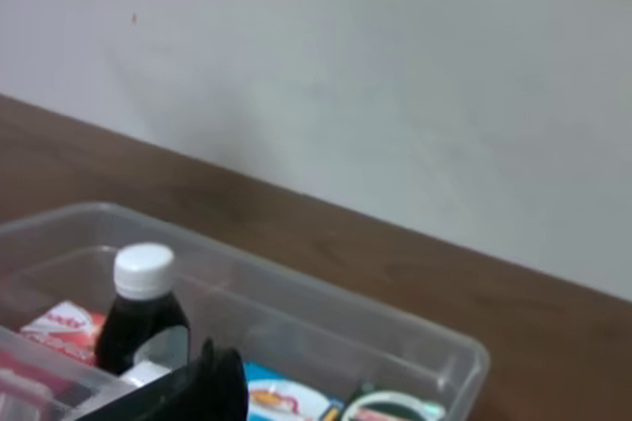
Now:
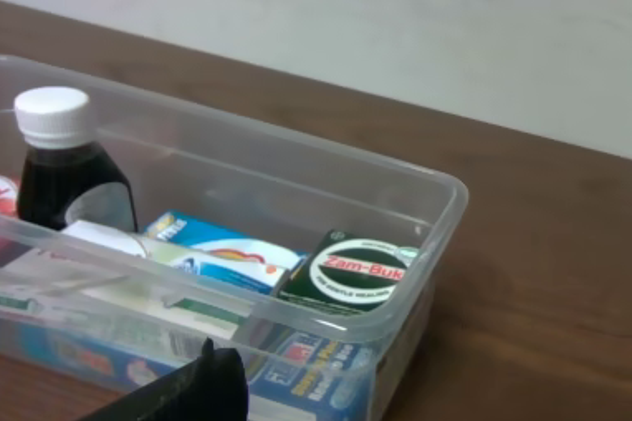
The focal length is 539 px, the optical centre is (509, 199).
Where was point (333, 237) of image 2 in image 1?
[363, 389]
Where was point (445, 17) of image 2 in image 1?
[477, 167]
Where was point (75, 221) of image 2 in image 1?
[140, 361]
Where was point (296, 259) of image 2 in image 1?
[327, 403]
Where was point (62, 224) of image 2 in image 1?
[129, 364]
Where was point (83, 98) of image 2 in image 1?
[169, 255]
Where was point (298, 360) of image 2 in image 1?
out of view
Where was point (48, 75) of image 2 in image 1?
[138, 223]
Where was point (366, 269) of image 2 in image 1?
out of view
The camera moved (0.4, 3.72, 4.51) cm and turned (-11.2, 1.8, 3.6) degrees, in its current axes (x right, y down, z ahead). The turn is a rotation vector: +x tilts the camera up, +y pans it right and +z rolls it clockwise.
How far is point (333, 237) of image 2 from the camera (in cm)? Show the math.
Same point in image 1: (363, 389)
Lens distortion: small
Without the rotation = (363, 389) rotated by (11.2, -1.8, -3.6) degrees = (361, 287)
Disparity in y = 287 - 237 = 50 px
Pixels from centre = 287 - 199 = 88 px
Depth = (focal length * move down - pixels from centre * move ahead) / disparity = (539 * 3.72 - 88 * 4.51) / 50 = (2005.08 - 396.88) / 50 = 1608.2 / 50 = 32.2 cm
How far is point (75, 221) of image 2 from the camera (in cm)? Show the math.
Same point in image 1: (140, 361)
Lens distortion: too large to triangulate
Depth: about 28.9 cm
